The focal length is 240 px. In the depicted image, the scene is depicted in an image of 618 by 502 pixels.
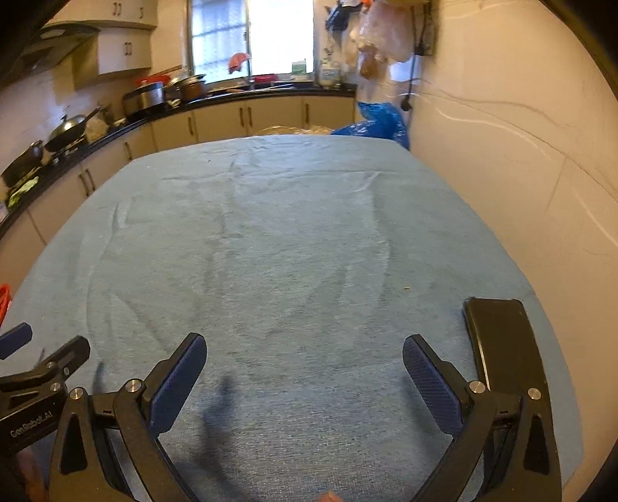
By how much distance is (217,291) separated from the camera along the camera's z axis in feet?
0.58

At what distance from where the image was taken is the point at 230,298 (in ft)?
0.56

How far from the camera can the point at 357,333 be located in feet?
0.50

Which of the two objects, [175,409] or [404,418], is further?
[404,418]

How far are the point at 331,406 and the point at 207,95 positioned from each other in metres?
2.18

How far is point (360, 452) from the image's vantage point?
9.6cm

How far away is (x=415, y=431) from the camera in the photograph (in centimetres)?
10.1

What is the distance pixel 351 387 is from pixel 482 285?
6.43 inches

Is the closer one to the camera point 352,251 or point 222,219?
point 352,251

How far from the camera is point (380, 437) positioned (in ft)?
0.33

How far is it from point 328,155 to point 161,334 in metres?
0.38

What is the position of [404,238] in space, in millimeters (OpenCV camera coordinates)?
(104, -29, 227)

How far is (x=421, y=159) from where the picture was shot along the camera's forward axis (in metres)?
0.61

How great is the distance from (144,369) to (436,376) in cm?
17.0

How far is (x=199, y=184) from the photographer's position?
0.32m

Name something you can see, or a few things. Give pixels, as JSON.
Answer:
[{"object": "black flat phone", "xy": [502, 340]}]

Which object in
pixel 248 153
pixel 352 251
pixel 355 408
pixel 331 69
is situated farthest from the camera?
pixel 331 69

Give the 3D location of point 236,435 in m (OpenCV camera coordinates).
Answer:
(-0.037, 0.093, 0.102)
